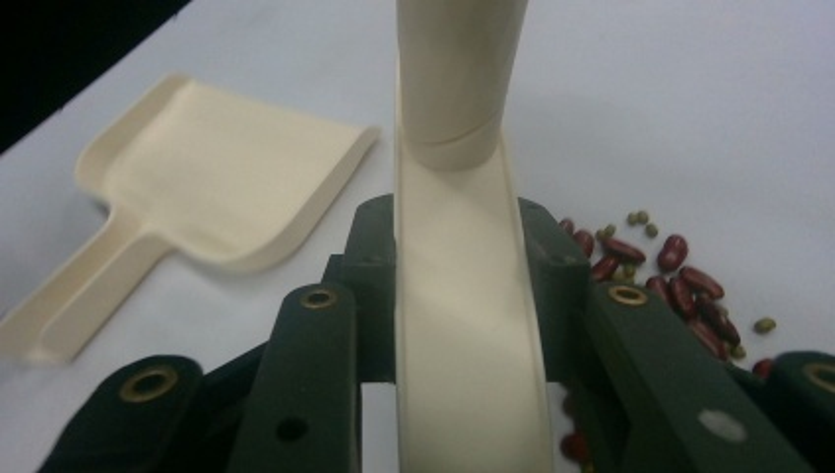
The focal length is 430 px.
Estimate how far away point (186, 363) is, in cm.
6.2
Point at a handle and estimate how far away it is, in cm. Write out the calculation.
Location: (50, 326)
Edge pixels: (57, 271), (106, 320)
Apparent size = sqrt((106 - 57)^2 + (320 - 271)^2) = 69 px
Physical size ≈ 3.3 cm
Depth = focal length * physical size / apparent size = 430 * 3.3 / 69 = 20.6 cm
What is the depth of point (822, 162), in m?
0.17
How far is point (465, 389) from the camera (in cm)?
7.2
